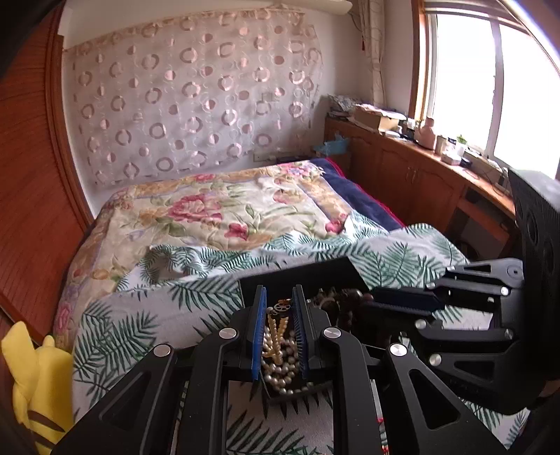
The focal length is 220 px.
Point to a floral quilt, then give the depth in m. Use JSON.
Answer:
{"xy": [217, 214], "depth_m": 0.917}

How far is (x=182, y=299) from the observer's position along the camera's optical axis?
25.8cm

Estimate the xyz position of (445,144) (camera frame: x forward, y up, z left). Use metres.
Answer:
(1.063, 0.653, -1.155)

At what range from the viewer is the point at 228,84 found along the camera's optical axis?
1.433m

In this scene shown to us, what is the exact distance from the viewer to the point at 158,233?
31.50 inches

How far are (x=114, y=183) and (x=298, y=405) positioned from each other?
2155 millimetres

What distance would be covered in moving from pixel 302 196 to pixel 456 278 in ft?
3.129

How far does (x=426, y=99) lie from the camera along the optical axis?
49.39 inches

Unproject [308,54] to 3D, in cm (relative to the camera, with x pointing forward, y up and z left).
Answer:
(142.8, 168.5, -26.1)

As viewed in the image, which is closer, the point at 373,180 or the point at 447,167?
the point at 447,167

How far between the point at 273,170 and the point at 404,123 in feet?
4.003

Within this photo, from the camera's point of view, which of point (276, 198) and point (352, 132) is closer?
point (276, 198)

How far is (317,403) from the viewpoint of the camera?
16.4cm

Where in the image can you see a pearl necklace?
(280, 354)

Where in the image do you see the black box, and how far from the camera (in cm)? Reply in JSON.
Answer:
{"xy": [298, 277], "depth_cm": 23.3}

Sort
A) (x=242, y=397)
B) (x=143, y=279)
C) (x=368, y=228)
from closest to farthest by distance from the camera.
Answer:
(x=242, y=397), (x=143, y=279), (x=368, y=228)

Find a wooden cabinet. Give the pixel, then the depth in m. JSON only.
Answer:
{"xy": [420, 182], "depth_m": 1.168}

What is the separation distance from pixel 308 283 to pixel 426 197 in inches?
52.67

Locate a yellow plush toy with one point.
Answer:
(39, 382)

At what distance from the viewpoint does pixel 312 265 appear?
0.767ft

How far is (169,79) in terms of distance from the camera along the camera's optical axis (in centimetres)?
120.9

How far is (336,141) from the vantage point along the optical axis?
1653mm
